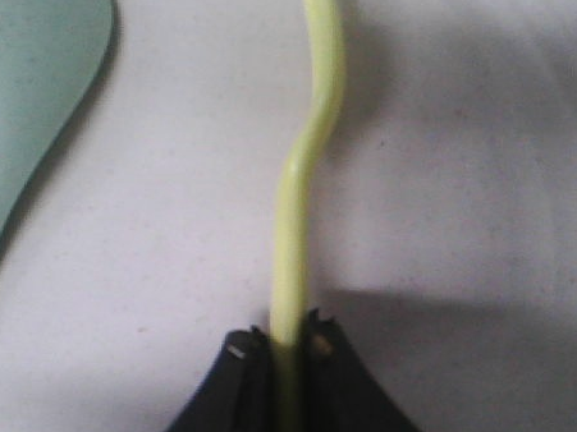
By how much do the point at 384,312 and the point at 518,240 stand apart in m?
0.032

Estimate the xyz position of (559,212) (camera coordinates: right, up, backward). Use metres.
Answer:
(0.056, 0.001, -0.133)

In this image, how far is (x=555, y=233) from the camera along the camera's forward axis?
0.437ft

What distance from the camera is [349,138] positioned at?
0.139 metres

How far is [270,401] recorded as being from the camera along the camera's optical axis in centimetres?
8.7

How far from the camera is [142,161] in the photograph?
0.143 meters

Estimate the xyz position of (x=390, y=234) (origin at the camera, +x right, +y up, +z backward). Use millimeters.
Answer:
(22, -4, -137)

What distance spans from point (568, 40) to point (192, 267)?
0.095m

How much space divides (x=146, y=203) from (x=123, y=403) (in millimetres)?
44

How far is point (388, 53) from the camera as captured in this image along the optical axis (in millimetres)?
140

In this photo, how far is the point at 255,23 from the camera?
14.4cm

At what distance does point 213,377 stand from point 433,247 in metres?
0.062

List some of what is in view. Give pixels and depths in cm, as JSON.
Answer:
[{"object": "fork", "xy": [302, 182], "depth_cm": 13.2}]

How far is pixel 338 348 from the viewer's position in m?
0.104

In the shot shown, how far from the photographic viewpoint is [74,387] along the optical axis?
0.141 m
